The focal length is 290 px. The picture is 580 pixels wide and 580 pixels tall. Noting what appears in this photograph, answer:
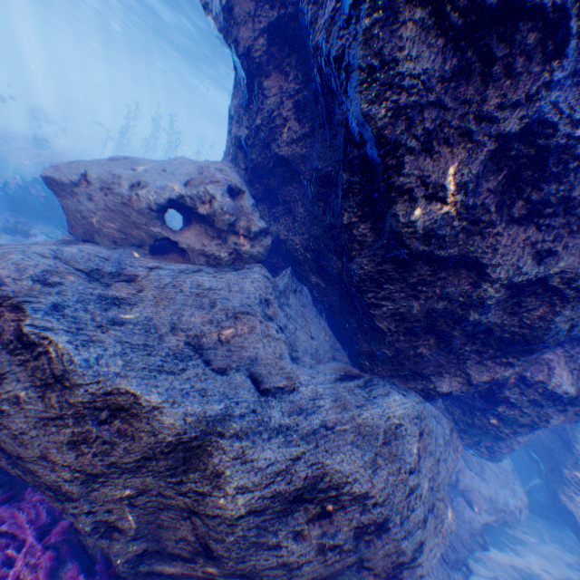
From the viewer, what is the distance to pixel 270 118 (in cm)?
453

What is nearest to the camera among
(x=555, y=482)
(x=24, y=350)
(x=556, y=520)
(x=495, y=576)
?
(x=24, y=350)

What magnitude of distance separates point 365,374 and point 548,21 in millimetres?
4097

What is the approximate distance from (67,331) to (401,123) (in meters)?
3.62

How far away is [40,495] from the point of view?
12.6 feet

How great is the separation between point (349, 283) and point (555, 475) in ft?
29.9

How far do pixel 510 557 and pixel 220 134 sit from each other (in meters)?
64.2

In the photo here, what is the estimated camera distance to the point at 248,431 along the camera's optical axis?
2994 millimetres

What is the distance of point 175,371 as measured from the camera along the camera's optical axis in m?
3.10

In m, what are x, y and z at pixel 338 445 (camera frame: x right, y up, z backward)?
(0.56, -1.81, -3.38)

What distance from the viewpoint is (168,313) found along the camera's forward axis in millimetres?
3793

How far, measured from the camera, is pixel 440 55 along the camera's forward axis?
2.18m

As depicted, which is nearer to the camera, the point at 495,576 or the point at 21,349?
the point at 21,349

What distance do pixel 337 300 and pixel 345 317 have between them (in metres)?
0.35

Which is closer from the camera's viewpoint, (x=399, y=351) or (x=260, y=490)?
(x=260, y=490)

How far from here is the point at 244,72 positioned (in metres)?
4.53

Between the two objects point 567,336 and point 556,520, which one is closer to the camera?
point 567,336

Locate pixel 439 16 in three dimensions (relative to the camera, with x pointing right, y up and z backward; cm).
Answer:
(106, 193, -204)

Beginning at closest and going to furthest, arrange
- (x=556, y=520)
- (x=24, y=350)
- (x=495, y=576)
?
(x=24, y=350), (x=495, y=576), (x=556, y=520)

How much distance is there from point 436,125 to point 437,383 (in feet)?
11.5

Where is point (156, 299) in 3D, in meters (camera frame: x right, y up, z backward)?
(-1.80, -0.13, -3.90)

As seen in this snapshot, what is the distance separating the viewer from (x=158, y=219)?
498 centimetres

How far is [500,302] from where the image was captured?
3164 millimetres
